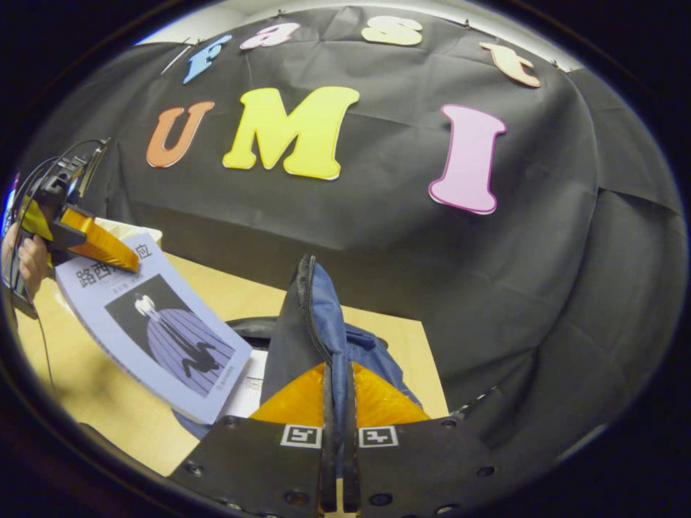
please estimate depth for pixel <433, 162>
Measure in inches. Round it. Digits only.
19
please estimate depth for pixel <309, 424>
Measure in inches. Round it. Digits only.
3
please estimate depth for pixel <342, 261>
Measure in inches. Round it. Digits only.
24
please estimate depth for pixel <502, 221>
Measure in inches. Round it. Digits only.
19
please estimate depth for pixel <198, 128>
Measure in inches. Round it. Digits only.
22
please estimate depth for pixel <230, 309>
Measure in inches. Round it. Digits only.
21
